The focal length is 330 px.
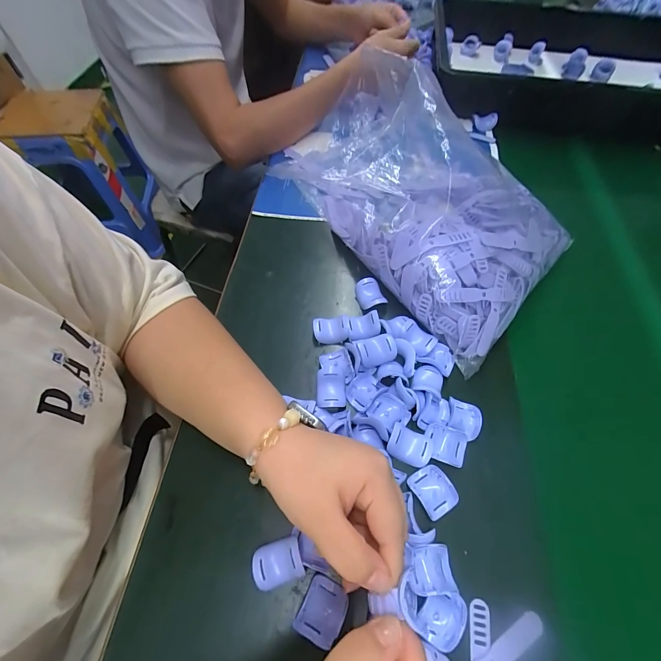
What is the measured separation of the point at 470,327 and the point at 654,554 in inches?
17.41

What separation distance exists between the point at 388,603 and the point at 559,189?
0.850m

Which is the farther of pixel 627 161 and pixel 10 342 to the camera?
pixel 627 161

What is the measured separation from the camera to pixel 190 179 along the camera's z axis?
0.725m

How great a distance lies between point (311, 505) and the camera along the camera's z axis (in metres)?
0.197

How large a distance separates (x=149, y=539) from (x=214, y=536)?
5.3 cm

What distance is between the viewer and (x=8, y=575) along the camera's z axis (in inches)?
6.93

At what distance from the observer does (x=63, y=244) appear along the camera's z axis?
22.6 cm

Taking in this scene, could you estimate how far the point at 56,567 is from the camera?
7.58 inches

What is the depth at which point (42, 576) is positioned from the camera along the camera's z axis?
0.186 metres

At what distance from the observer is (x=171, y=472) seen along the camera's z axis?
0.962 ft

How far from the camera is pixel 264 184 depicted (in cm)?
49.3

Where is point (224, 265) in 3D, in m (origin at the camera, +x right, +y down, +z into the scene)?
(-0.298, -0.182, 0.920)

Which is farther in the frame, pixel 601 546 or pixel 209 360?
pixel 601 546

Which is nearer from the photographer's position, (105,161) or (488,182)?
(488,182)

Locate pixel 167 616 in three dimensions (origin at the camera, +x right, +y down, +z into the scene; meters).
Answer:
(-0.126, 0.221, 0.254)

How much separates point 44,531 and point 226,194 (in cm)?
68.2

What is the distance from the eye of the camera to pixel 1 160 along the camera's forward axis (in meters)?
0.207

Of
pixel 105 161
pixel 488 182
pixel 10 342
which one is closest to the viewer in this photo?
pixel 10 342

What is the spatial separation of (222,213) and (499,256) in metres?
0.576

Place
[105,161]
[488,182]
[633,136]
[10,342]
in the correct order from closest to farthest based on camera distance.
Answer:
[10,342] → [488,182] → [633,136] → [105,161]

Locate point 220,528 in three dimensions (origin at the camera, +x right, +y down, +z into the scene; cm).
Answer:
(-9.4, 17.0, 28.2)

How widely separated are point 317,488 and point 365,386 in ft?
0.477
